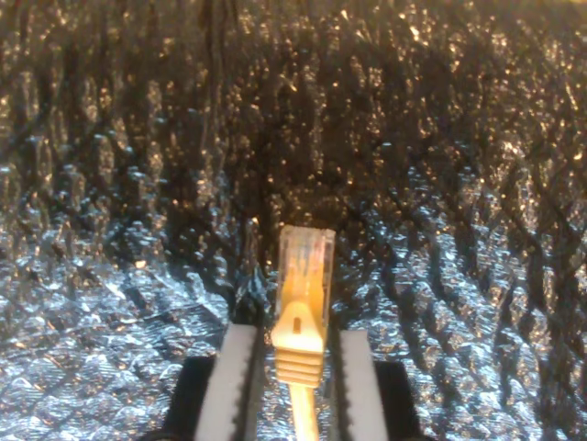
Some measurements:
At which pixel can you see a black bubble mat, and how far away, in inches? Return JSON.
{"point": [110, 304], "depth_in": 5.5}
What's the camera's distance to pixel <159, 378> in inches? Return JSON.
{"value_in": 5.9}
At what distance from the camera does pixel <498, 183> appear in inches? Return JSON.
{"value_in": 5.4}
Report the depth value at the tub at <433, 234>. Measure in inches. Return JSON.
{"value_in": null}
